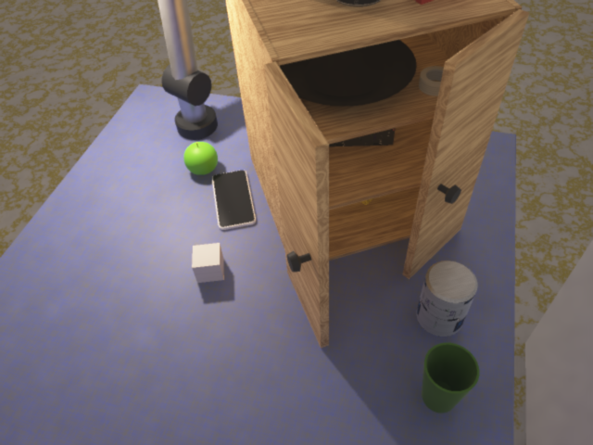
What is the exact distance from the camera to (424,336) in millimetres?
795

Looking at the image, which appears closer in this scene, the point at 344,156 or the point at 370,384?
the point at 370,384

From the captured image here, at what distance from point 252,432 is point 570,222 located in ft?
5.887

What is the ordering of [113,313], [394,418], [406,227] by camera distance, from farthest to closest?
[406,227], [113,313], [394,418]

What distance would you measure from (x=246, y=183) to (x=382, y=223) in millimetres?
289

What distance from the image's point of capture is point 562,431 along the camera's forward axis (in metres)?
1.238

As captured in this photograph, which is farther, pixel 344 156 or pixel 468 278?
pixel 344 156

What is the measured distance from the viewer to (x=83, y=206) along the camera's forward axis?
1015mm

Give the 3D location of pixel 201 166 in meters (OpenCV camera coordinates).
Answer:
(-0.192, -0.113, 1.015)

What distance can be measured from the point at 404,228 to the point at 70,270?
0.615 m

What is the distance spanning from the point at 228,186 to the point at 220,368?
384mm

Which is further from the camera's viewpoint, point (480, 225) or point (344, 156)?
point (480, 225)

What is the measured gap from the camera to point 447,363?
70.9 centimetres

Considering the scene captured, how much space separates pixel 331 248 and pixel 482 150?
12.00 inches

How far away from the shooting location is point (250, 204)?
0.984 meters

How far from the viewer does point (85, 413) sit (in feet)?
2.434

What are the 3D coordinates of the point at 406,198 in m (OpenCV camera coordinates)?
(0.213, -0.046, 0.974)

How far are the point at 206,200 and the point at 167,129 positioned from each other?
0.257 m

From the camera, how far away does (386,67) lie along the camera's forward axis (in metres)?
0.777

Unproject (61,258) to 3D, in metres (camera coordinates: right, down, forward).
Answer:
(-0.436, 0.066, 0.932)

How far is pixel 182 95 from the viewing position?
104.0 cm

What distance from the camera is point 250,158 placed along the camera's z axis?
42.64 inches

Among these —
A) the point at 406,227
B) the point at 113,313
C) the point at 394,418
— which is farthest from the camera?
the point at 406,227
